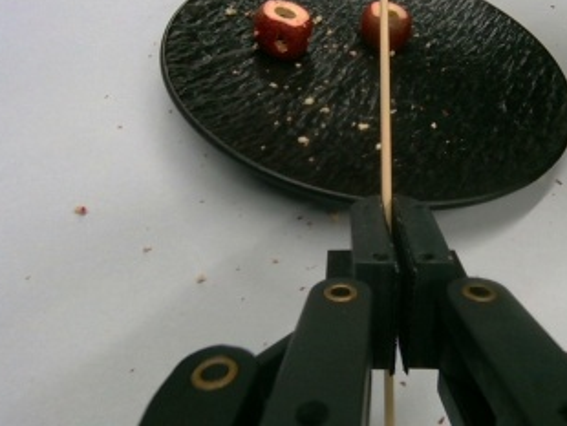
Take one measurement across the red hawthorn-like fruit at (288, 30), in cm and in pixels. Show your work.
Actual size ≈ 2.9 cm
Endpoints: (255, 30), (311, 30)
Size in the image = 311 - 255 = 56 px
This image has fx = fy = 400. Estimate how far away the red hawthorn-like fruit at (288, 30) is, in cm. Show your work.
Depth = focal length * actual size / size in the image = 400 * 2.9 / 56 = 20.7 cm
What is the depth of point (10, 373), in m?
0.12
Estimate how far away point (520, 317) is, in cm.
6.3
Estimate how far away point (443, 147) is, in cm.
18.2
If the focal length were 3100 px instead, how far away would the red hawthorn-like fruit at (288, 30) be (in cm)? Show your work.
Depth = focal length * actual size / size in the image = 3100 * 2.9 / 56 = 160.5 cm
